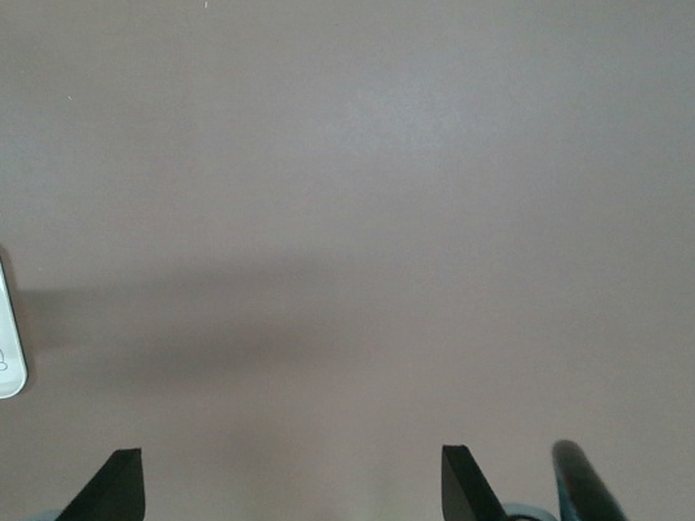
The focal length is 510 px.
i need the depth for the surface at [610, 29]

62.7 centimeters.

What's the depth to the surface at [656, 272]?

67.9 centimeters.

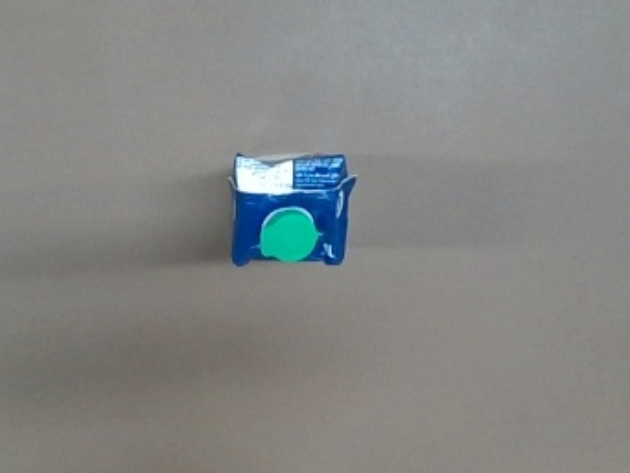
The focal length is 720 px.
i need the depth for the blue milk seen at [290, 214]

41.9 centimeters.

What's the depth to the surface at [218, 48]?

60.6 centimeters.

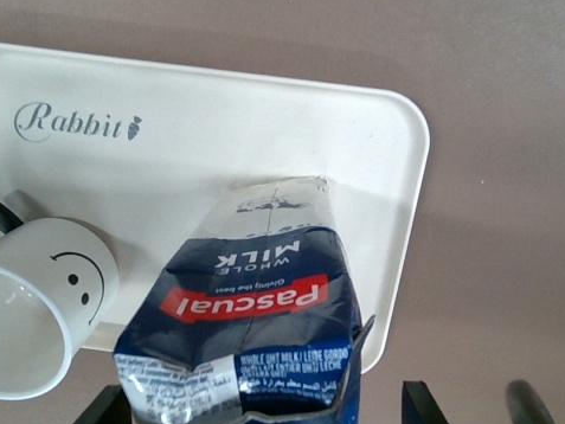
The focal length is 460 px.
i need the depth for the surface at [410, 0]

27.5 centimeters.

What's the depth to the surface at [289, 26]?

28.6 centimeters.

